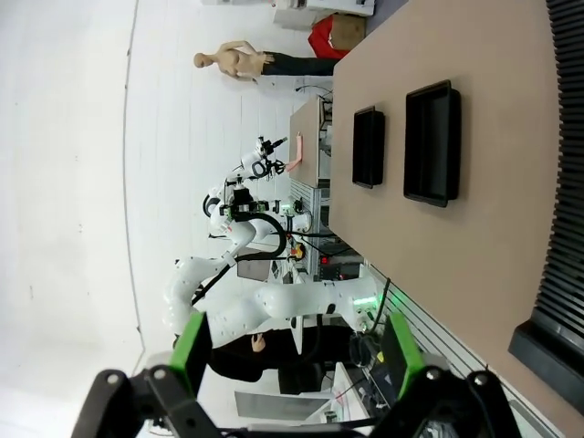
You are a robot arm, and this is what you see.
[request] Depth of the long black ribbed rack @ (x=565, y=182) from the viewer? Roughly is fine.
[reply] ~0.2 m
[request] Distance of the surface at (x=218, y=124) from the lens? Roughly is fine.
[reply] ~3.4 m
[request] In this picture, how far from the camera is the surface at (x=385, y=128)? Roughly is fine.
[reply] ~0.7 m
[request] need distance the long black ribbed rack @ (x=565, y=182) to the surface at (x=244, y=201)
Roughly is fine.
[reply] ~0.9 m
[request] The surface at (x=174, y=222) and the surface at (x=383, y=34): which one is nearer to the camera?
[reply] The surface at (x=383, y=34)
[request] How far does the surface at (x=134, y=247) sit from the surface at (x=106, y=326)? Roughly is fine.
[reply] ~1.1 m
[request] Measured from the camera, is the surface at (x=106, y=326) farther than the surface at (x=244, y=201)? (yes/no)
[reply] Yes
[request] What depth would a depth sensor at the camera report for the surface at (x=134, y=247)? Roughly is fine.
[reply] ~3.5 m
